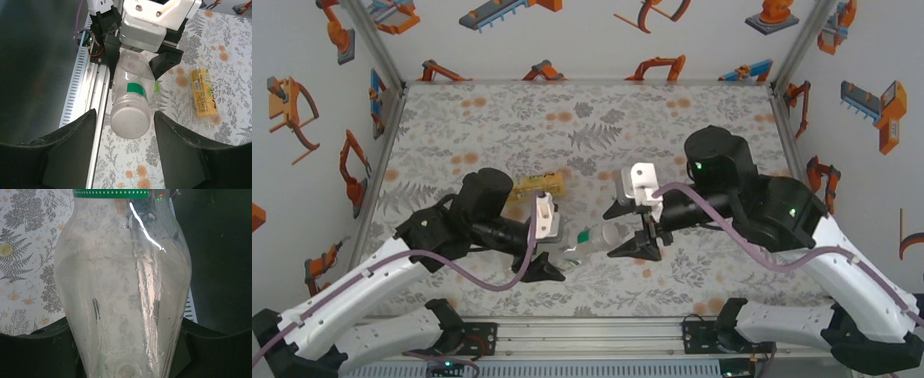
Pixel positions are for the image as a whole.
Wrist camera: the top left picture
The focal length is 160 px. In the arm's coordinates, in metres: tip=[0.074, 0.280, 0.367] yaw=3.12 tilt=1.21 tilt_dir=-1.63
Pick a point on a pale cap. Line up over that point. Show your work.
Pale cap: pixel (130, 120)
Spot straight below the gripper: (125, 113)
Gap right in the image: about 0.005 m
Gap up in the image: about -0.006 m
Image right, in the arm's axes = (cos(yaw), sin(yaw)) = (cos(3.12), sin(3.12)) = (-1.000, 0.022)
Image up, in the arm's axes = (-sin(yaw), cos(yaw)) = (-0.022, -1.000)
Move = gap right * image right + gap up * image up = 0.005 * (-1.000, 0.022) + (-0.006) * (-0.022, -1.000) = (-0.005, 0.006) m
Target = tip + move = (0.074, 0.280) + (-0.005, 0.006) = (0.069, 0.286) m
Length of the move = sqrt((-0.005)^2 + 0.006^2) = 0.008 m
Lined up already (within 0.02 m)? 0.008 < 0.02, so yes
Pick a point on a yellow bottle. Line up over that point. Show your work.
Yellow bottle: pixel (202, 94)
Spot straight below the gripper: (125, 113)
Gap right in the image: about 0.279 m
Gap up in the image: about 0.133 m
Image right, in the arm's axes = (cos(yaw), sin(yaw)) = (cos(3.12), sin(3.12)) = (-1.000, 0.022)
Image up, in the arm's axes = (-sin(yaw), cos(yaw)) = (-0.022, -1.000)
Move = gap right * image right + gap up * image up = 0.279 * (-1.000, 0.022) + 0.133 * (-0.022, -1.000) = (-0.282, -0.127) m
Target = tip + move = (0.074, 0.280) + (-0.282, -0.127) = (-0.208, 0.153) m
Length of the move = sqrt((-0.282)^2 + (-0.127)^2) = 0.309 m
Lined up already (within 0.02 m)? 0.309 >= 0.02, so no
